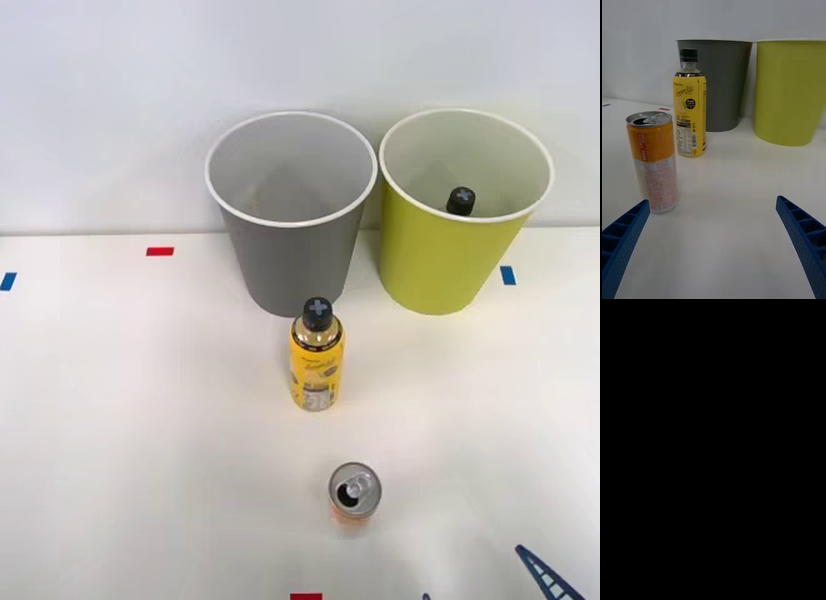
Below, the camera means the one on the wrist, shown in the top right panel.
**width check, the can near (652, 159) vs 10cm: is it wider
(Y/N)**
N

**The can near (652, 159) length?**
around 14cm

**What is the depth value of the bottle near (689, 108)?**
Roughly 34cm from the viewpoint.

